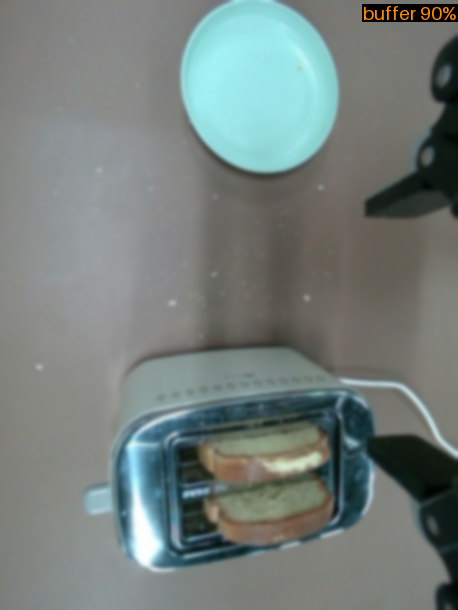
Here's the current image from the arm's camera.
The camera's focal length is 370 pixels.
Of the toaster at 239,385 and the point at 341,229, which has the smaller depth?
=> The toaster at 239,385
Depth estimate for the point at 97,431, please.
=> 47.1 cm
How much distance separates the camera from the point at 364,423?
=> 35.0 cm
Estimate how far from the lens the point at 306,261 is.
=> 51.0 cm
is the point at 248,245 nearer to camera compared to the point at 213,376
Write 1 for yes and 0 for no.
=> 0
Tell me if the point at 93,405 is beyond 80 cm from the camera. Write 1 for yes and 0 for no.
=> 0
